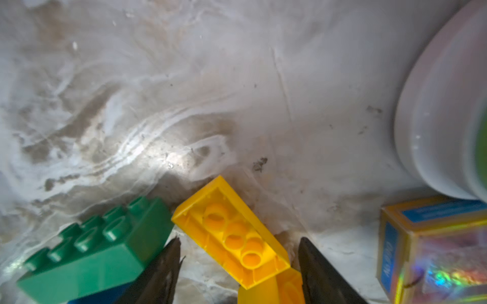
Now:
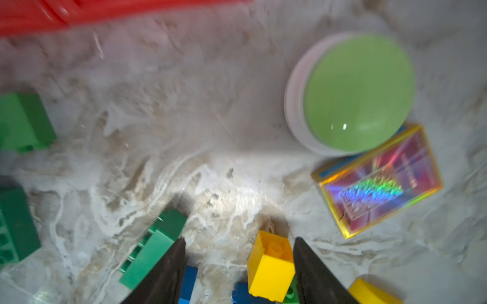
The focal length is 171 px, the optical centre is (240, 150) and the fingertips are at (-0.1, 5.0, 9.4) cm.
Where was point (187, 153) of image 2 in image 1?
[195, 104]
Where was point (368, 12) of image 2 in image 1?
out of view
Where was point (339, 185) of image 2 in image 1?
[440, 244]
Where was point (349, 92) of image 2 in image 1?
out of view
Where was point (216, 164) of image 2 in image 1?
[242, 142]
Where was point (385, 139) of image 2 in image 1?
out of view
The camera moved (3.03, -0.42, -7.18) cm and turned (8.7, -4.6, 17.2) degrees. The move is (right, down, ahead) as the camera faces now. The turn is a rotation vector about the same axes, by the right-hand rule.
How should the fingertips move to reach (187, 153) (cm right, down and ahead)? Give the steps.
In image 1: (195, 104)
Lens distortion: small
Without the rotation = (195, 104) rotated by (-8.7, 4.6, -17.2) degrees = (203, 144)
Parallax in x = 203 - 187 = 16 px
Pixels from centre = 203 - 240 = -37 px
Depth = (focal length * move right - pixels from centre * move ahead) / parallax = (171 * 3.03 - (-37) * (-7.18)) / 16 = (518.13 - 265.66) / 16 = 252.47 / 16 = 15.8 cm
Right of the camera = (x - centre x) * depth / focal length = (187 - 240) * 15.8 / 171 = -4.9 cm
Down from the camera = (y - centre y) * depth / focal length = (153 - 150) * 15.8 / 171 = 0.3 cm
From the fingertips = (right, down, depth) - fingertips = (-4.9, 0.3, 15.8) - (-0.1, 5.0, 9.4) = (-4.8, -4.7, 6.4) cm
Is that point where the fingertips would close? no
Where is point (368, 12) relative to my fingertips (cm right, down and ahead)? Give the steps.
In image 1: out of view, so can't triangulate
Depth by eye ≈ 13.1 cm
Right of the camera ≈ 9.9 cm
Down from the camera ≈ -10.0 cm
From the fingertips = (right, down, depth) - fingertips = (9.9, -10.0, 13.1) - (-0.1, 5.0, 9.4) = (10.0, -15.0, 3.7) cm
Is that point where the fingertips would close? no
